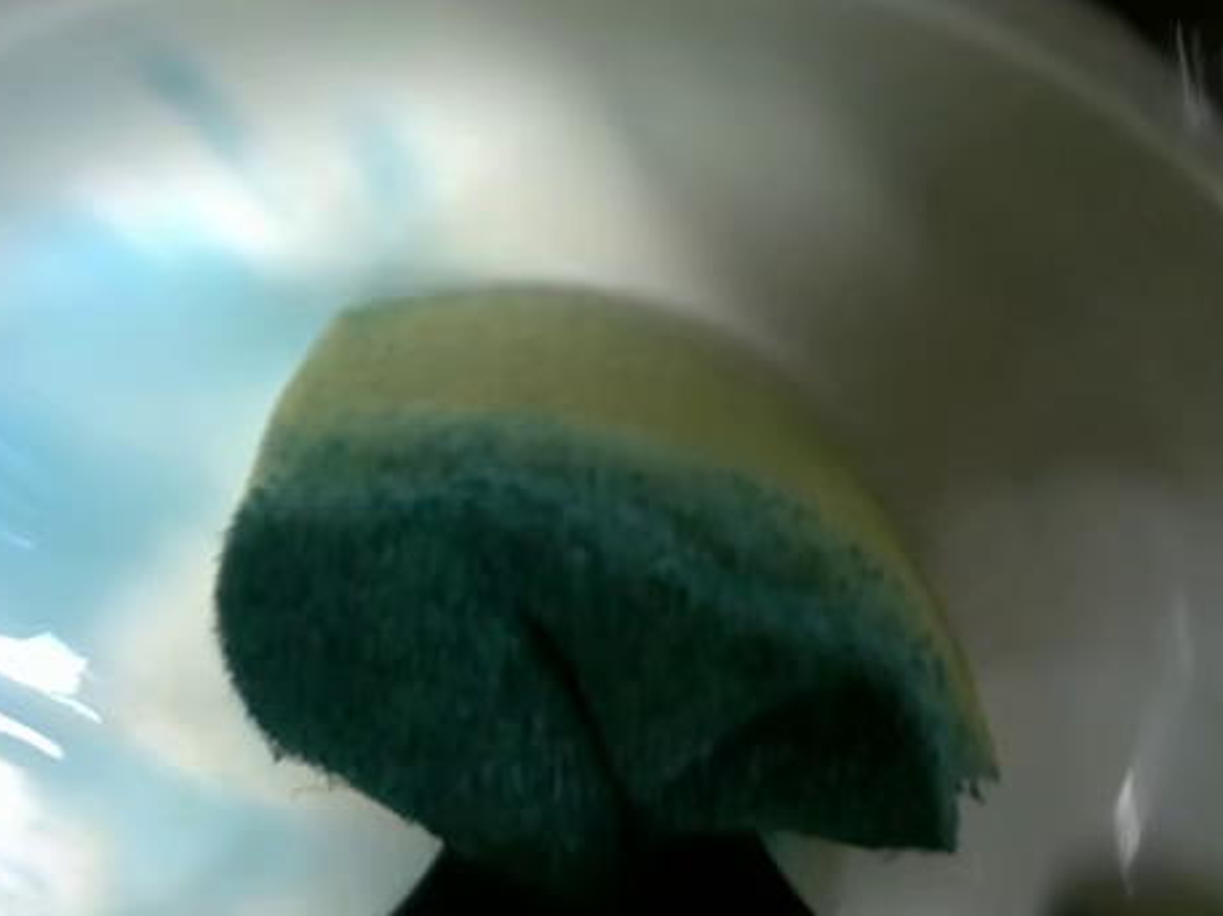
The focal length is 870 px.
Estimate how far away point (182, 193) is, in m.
0.073
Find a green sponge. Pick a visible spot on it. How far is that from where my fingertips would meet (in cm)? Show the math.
Where the fingertips would meet: at (601, 745), depth: about 9.5 cm
Green sponge: at (580, 620), depth: about 7.0 cm
Forward = object depth - fingertip depth = 7.0 - 9.5 = -2.5 cm
Right of the fingertips: about -0.1 cm
Down from the fingertips: about -1.9 cm
Total distance = sqrt(forward^2 + right^2 + down^2) = sqrt((-2.5)^2 + (-0.1)^2 + (-1.9)^2) = 3.1 cm
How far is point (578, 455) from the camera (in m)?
0.070
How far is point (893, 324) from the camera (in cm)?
8.3
